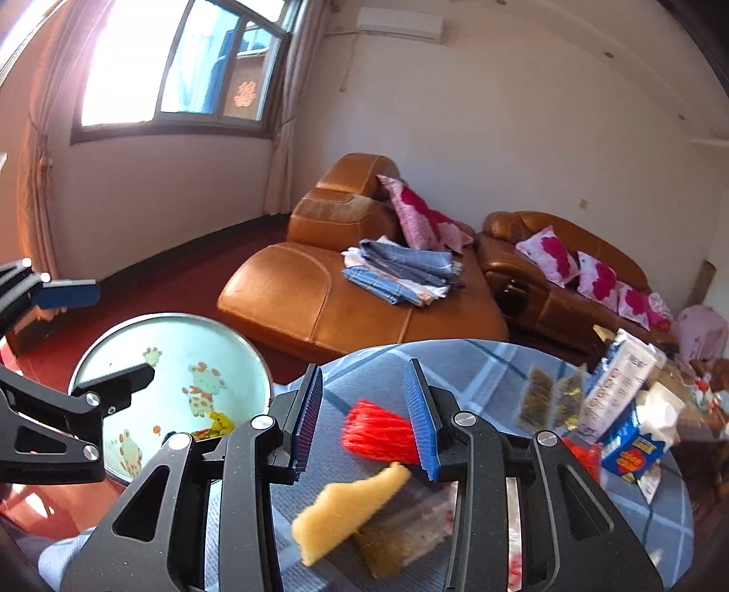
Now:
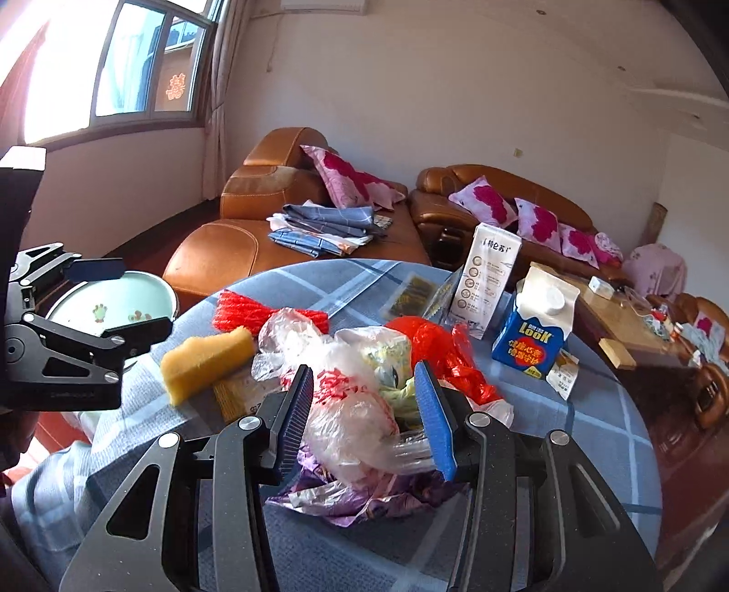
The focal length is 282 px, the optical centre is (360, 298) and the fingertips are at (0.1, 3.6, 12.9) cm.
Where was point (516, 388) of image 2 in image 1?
[617, 496]
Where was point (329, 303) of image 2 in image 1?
[465, 407]
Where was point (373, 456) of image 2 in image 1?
out of view
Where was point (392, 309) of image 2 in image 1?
[523, 414]
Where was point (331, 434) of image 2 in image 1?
out of view
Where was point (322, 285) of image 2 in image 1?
[451, 379]
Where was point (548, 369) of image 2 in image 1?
[641, 475]
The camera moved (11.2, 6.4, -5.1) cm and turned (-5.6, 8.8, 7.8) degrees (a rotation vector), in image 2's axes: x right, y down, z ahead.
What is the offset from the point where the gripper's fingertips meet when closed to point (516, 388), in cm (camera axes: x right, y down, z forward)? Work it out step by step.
Match in image 1: (617, 496)
Lens distortion: too large to triangulate
Depth by eye ~ 25.3 cm
Right of the camera ~ 16.4 cm
Down from the camera ~ 9.5 cm
From the fingertips = (right, down, depth) - fingertips = (16.4, 9.5, 25.3) - (0.1, 3.6, 12.9) = (16.3, 5.9, 12.4) cm
Would closing now pinch that exact spot? no
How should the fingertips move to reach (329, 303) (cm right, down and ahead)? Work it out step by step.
Match in image 1: (465, 407)
Lens distortion: too large to triangulate
Depth by eye ~ 32.6 cm
Right of the camera = (x - centre x) * depth / focal length = (329 - 360) * 32.6 / 282 = -3.6 cm
Down from the camera = (y - centre y) * depth / focal length = (303 - 298) * 32.6 / 282 = 0.6 cm
From the fingertips = (right, down, depth) - fingertips = (-3.6, 0.6, 32.6) - (0.1, 3.6, 12.9) = (-3.7, -3.0, 19.7) cm
Would closing now pinch that exact spot? no
